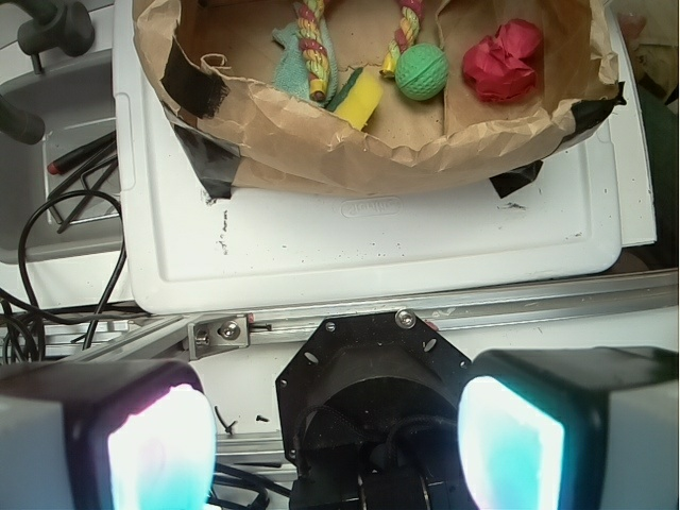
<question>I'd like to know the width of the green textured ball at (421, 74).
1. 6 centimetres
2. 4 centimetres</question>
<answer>2</answer>
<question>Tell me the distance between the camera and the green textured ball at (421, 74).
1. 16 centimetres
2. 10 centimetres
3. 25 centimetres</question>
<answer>3</answer>
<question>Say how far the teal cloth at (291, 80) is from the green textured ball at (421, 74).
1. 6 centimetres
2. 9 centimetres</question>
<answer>2</answer>
